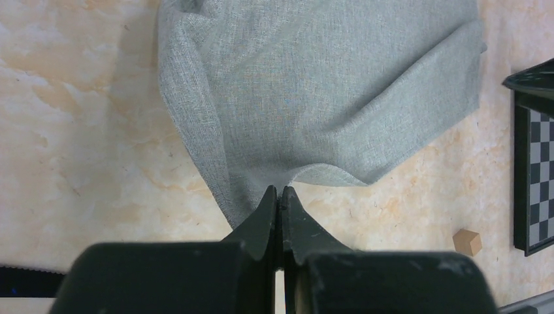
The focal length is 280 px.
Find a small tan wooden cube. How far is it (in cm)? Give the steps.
Position in the image: (468, 245)
Edges: (453, 238), (481, 246)
Size in the image = sqrt((481 - 453)^2 + (246 - 238)^2) = 29 px
Real size: about 4.0 cm
Distance = focal length * real size / size in the image = 280 * 4.0 / 29 = 38.6 cm
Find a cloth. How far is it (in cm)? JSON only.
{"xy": [314, 87], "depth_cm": 28.2}
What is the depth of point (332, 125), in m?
0.29
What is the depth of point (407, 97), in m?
0.34
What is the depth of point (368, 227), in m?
0.33
